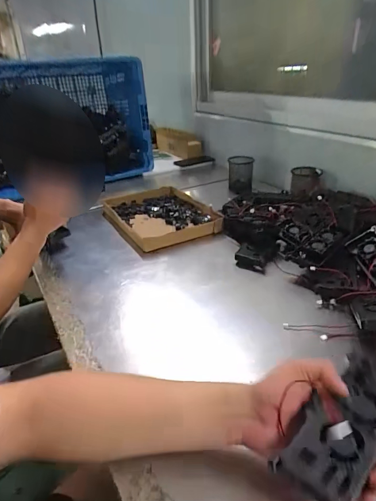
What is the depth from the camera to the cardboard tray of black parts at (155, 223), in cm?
94.9
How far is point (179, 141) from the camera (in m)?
1.540
